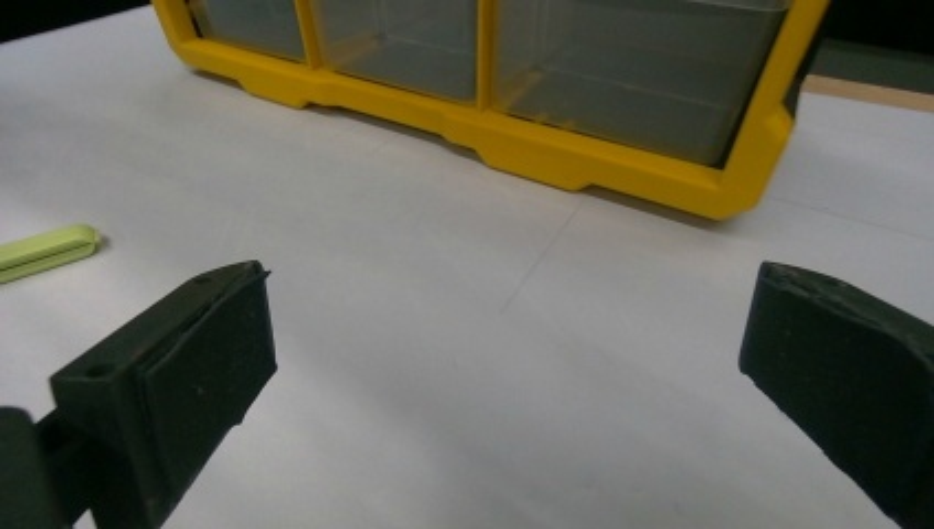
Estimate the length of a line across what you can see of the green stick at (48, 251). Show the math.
Physical span ≈ 1.5 cm
Edge pixels: (43, 234), (53, 268)
Span in pixels = sqrt((53 - 43)^2 + (268 - 234)^2) = 35 px
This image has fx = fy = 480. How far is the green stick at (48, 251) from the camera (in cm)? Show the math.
Distance from the camera = focal length * physical span / span in pixels = 480 * 1.5 / 35 = 20.6 cm
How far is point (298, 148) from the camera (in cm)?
27.6
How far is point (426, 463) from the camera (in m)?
0.142
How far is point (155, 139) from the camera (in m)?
0.285
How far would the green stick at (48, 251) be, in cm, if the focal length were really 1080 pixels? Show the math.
Distance from the camera = focal length * physical span / span in pixels = 1080 * 1.5 / 35 = 46.3 cm
